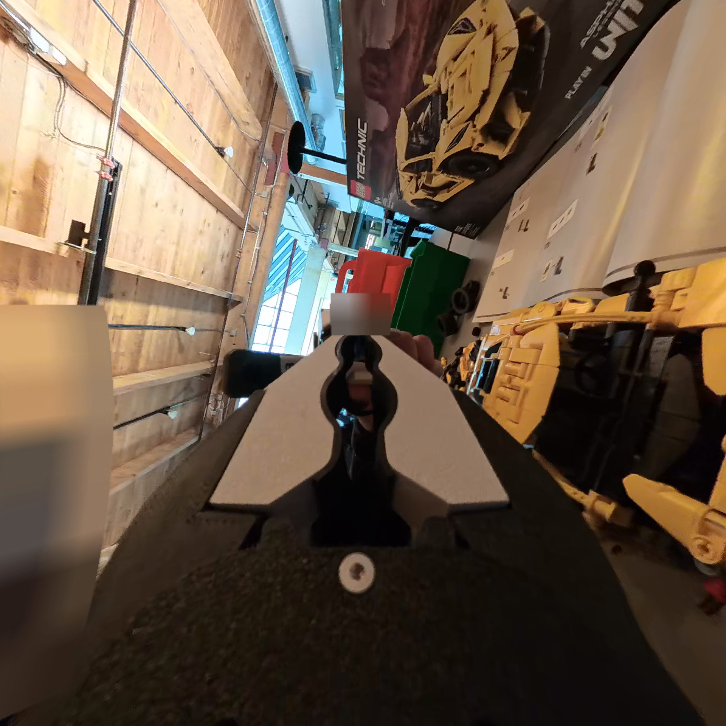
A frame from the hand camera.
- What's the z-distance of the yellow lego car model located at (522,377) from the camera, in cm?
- 16.8 centimetres
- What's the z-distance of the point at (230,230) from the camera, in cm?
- 497.2 centimetres
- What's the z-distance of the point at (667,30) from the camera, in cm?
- 19.6 centimetres
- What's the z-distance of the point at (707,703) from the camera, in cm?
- 11.1 centimetres
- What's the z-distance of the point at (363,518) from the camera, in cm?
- 25.4 centimetres
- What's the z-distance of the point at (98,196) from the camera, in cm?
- 229.5 centimetres
